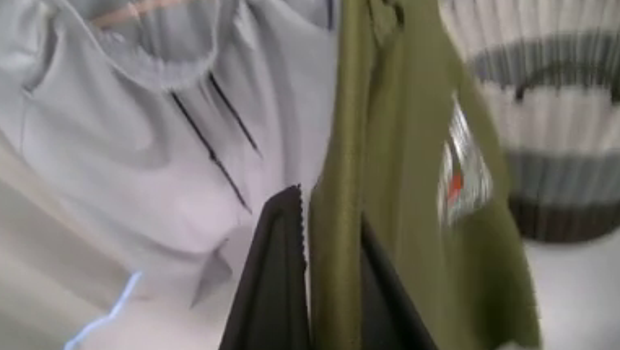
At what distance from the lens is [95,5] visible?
53.5cm

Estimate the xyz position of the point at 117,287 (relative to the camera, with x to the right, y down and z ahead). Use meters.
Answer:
(-0.567, 0.332, 1.494)

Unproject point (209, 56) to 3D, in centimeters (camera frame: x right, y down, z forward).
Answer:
(-9.8, -11.3, 51.5)

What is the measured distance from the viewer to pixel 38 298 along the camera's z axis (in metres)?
1.316

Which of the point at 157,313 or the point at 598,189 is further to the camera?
the point at 157,313

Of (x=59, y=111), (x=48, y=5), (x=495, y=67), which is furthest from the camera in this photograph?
(x=495, y=67)

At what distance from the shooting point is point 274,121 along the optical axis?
594 millimetres

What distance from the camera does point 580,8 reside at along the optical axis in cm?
111.7

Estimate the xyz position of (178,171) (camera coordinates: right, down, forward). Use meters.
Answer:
(-0.182, -0.003, 0.722)

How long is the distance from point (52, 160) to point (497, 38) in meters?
0.932

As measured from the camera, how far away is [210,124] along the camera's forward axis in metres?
0.598

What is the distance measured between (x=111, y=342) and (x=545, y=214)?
3.840ft

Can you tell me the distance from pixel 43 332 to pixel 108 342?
7.13 inches

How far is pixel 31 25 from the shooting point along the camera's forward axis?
522mm

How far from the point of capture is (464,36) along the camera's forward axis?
3.807 ft

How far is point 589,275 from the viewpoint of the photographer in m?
1.155

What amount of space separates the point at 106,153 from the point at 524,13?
2.896ft

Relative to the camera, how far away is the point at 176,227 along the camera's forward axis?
2.512ft

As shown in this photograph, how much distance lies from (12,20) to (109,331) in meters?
1.165

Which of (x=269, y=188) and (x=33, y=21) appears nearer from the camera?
(x=33, y=21)

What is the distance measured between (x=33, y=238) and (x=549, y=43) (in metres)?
1.255

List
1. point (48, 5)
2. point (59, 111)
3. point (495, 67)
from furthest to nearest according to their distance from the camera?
point (495, 67), point (59, 111), point (48, 5)
